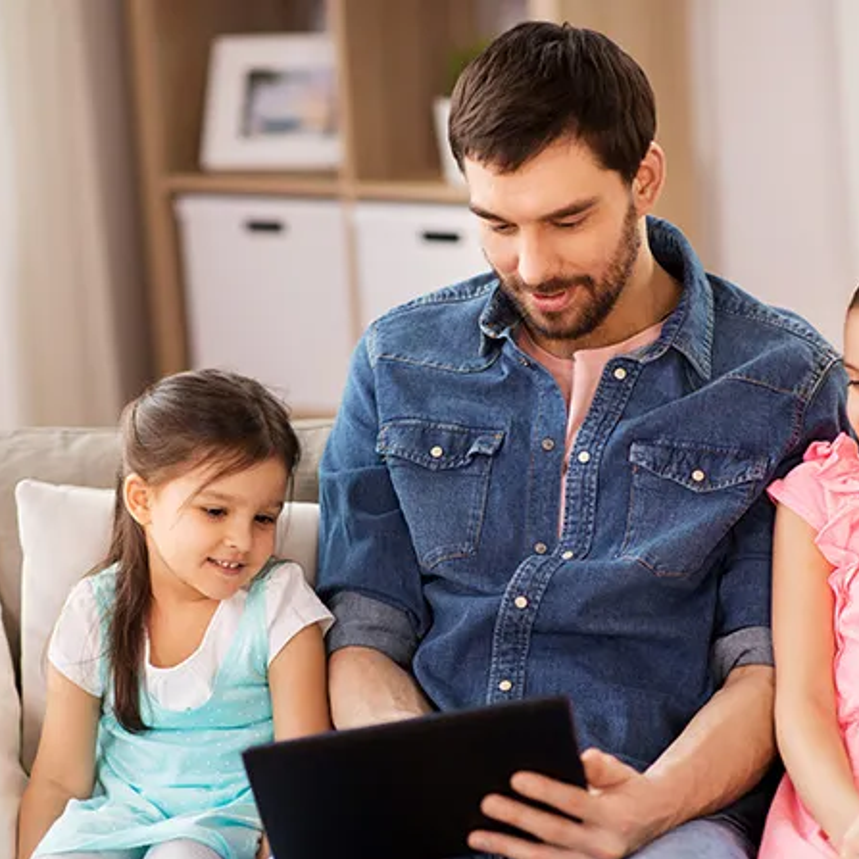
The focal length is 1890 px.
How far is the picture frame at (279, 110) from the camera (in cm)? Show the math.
Edge pixels: (205, 101), (338, 101)
Physical size ≈ 25.8 cm
Size in pixels = 338 - 205 = 133 px
Distance from the camera = focal length · physical size / size in pixels = 1890 · 25.8 / 133 = 366.6 cm
